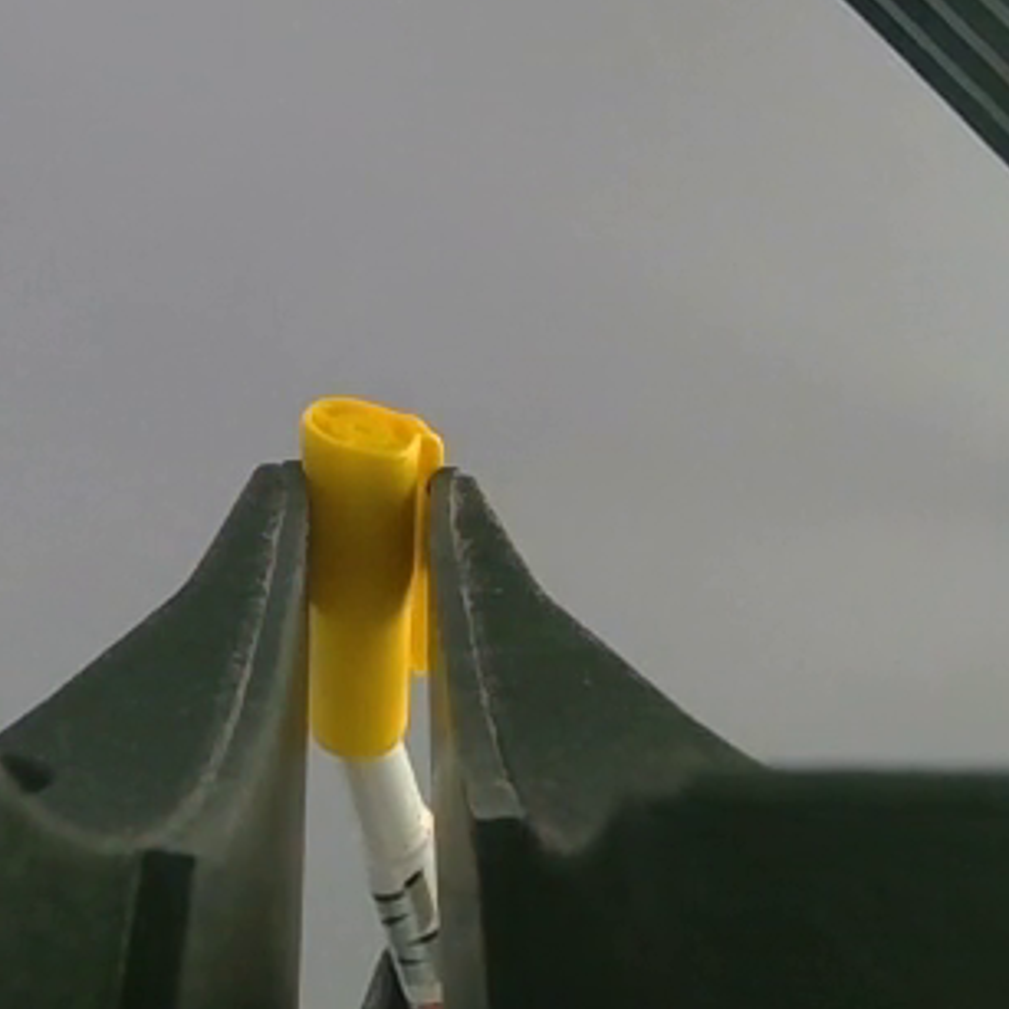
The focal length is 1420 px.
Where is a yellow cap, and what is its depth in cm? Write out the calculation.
Pixel: (366, 442)
Edges: (373, 405), (373, 754)
Span in the image = 754 - 405 = 349 px
True span ≈ 3.3 cm
Depth = focal length × true span / span in the image = 1420 × 3.3 / 349 = 13.4 cm
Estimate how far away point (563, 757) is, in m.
0.075
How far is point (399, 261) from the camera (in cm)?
88.0
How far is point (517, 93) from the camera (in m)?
0.895
